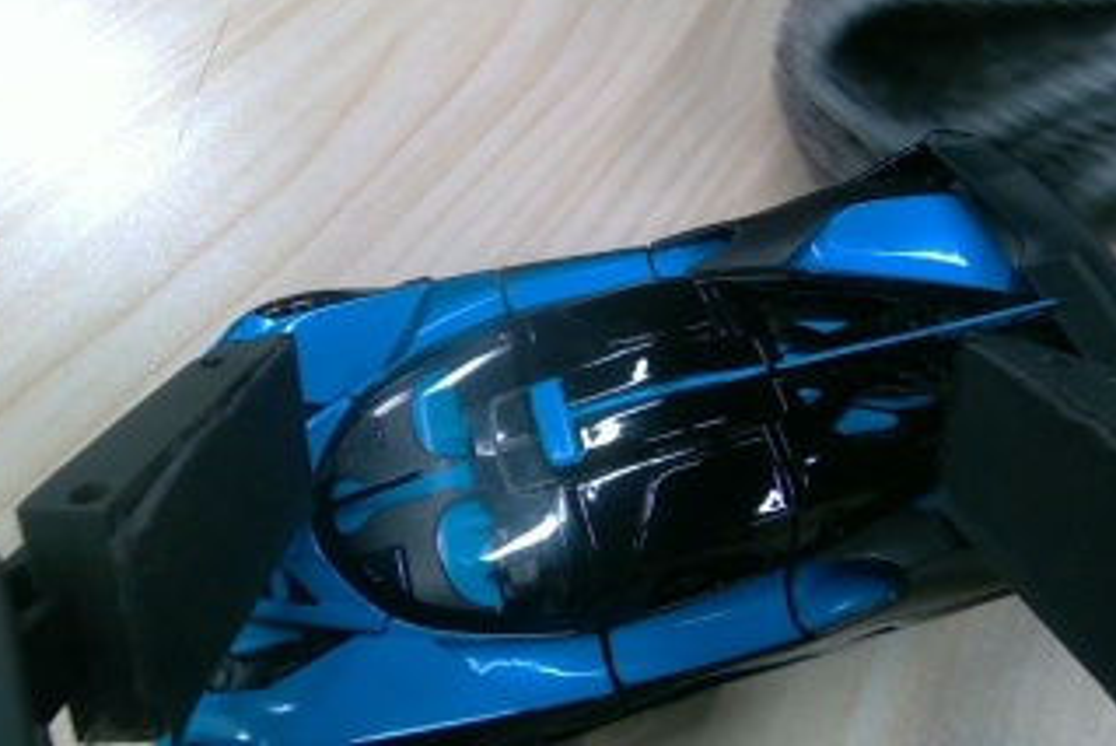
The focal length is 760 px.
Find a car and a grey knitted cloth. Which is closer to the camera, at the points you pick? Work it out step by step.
Car: at (624, 429), depth ≈ 9.4 cm
Grey knitted cloth: at (1009, 54), depth ≈ 13.2 cm
Depths: 9.4 < 13.2
Answer: car
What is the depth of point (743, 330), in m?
0.103
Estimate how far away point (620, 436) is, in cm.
9.4
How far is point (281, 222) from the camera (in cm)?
15.3
